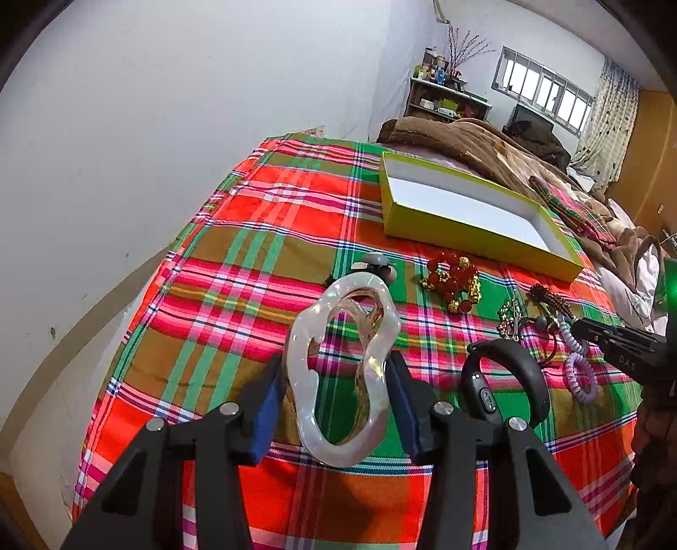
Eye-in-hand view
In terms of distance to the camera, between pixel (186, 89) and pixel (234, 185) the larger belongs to pixel (186, 89).
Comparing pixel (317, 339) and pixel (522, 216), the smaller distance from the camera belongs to pixel (317, 339).
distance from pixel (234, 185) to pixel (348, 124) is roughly 140 cm
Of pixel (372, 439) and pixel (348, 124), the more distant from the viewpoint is pixel (348, 124).
